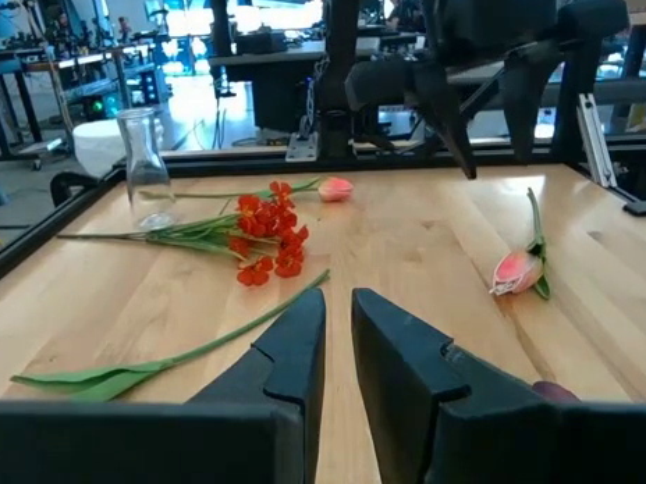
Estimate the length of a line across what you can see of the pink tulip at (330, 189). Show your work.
Real size ≈ 4.7 cm
Edges: (318, 189), (352, 189)
Size in pixels = 352 - 318 = 34 px
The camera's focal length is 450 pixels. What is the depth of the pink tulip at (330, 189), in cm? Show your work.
Depth = focal length · real size / size in pixels = 450 · 4.7 / 34 = 62.2 cm
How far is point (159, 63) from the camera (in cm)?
492.9
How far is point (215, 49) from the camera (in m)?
1.272
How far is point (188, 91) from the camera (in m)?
5.171
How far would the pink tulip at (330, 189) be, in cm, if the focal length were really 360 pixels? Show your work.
Depth = focal length · real size / size in pixels = 360 · 4.7 / 34 = 49.8 cm
